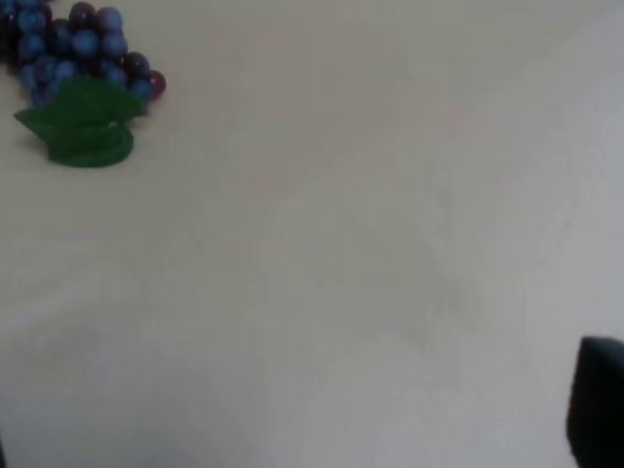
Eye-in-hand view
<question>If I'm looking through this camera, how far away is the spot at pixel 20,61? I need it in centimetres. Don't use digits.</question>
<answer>Fifty-one centimetres</answer>
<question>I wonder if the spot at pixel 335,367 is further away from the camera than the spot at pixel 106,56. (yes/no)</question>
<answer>No</answer>
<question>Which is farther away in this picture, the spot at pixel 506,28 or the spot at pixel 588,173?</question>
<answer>The spot at pixel 506,28</answer>
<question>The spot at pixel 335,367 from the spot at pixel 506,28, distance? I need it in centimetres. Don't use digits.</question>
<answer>Thirty-five centimetres</answer>
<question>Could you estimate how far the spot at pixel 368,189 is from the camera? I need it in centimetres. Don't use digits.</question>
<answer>Forty-seven centimetres</answer>
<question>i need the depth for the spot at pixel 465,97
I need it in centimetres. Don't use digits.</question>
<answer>Fifty-three centimetres</answer>
